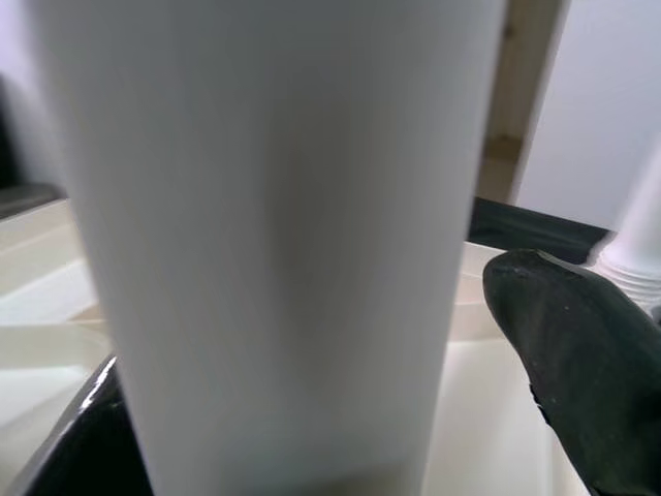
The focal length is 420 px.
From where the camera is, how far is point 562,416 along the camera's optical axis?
69mm

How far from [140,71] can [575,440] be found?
0.081m

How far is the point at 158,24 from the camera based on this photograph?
4.0 centimetres

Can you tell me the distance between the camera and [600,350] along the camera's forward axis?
61 millimetres

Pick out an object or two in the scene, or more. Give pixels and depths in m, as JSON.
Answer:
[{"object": "leg", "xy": [268, 238], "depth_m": 0.048}]

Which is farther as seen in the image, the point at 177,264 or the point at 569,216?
the point at 569,216

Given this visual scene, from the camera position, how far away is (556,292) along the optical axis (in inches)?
2.82

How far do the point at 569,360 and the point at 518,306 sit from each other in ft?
0.054

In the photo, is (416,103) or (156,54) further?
(416,103)

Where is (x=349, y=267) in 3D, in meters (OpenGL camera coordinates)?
(0.002, -0.003, -0.055)

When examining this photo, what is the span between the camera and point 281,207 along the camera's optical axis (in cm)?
4.7

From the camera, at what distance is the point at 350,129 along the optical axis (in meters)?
0.048

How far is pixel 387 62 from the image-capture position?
1.93 inches

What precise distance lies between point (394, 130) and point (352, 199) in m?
0.013

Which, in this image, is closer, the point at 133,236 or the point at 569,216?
the point at 133,236

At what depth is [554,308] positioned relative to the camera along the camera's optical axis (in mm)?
71

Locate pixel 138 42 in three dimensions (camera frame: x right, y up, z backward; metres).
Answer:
(-0.019, 0.020, -0.041)
